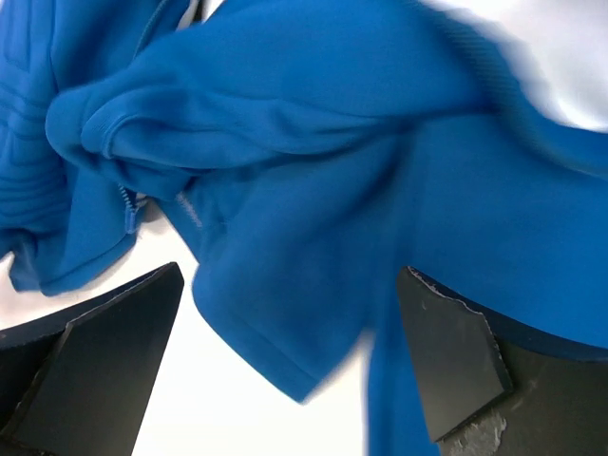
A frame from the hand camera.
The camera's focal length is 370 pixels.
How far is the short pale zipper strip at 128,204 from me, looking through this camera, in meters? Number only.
0.244
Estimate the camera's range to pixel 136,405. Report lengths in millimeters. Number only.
112
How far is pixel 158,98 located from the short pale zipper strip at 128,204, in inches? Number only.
3.5
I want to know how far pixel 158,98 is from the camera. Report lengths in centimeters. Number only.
18.2
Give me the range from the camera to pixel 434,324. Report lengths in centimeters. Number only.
11.1
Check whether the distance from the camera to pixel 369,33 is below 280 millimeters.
Yes
